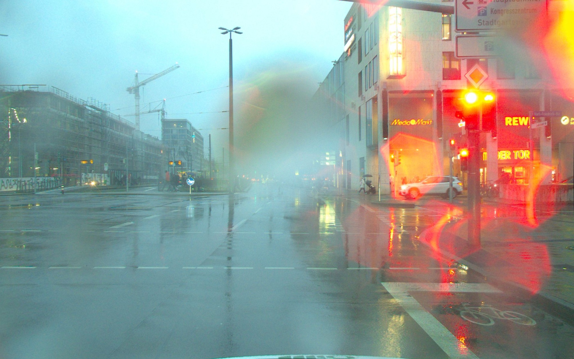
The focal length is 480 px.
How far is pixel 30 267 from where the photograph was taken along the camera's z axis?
7.76m

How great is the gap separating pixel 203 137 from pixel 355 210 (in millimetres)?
23636

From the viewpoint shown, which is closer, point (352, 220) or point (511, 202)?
point (511, 202)

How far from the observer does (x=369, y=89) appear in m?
49.6

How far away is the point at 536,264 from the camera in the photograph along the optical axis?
8265 mm

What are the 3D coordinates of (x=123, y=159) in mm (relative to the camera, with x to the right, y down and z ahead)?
(-15810, -1537, 45392)

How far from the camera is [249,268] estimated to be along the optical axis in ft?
26.5

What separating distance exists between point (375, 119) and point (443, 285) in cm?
4277

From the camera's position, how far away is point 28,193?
48861mm

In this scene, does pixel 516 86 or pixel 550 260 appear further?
pixel 516 86

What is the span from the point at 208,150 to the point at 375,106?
18.4 metres

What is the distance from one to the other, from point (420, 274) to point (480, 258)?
74.8 inches

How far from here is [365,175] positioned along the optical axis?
154ft

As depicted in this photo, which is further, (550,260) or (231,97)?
(231,97)

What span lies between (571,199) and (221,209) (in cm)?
2523

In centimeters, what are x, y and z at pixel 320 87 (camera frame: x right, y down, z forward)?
(329, -990, 5624)

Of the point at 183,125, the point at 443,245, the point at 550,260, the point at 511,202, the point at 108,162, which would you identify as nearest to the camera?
the point at 550,260

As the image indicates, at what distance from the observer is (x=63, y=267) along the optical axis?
779 centimetres

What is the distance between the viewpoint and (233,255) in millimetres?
9246

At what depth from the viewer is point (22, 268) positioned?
7.85m

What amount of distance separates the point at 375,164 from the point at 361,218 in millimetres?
8011

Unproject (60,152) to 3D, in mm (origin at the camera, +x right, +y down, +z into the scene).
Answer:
(-27560, -2771, 57595)

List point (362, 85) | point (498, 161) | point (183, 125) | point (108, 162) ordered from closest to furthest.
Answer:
point (183, 125) → point (498, 161) → point (362, 85) → point (108, 162)
